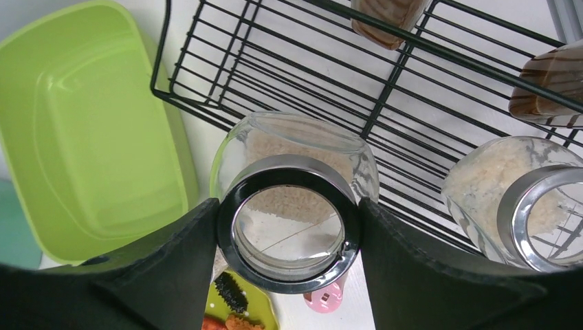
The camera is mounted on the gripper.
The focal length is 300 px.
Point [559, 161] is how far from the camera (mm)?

That's 189 millimetres.

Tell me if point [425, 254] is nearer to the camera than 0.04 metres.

Nope

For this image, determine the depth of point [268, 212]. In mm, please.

That's 144 millimetres.

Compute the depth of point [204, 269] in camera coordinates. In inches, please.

4.5 inches or so.

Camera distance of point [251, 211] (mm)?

145 millimetres, roughly.

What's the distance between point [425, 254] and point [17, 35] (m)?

Roughly 0.612 metres in a straight line.

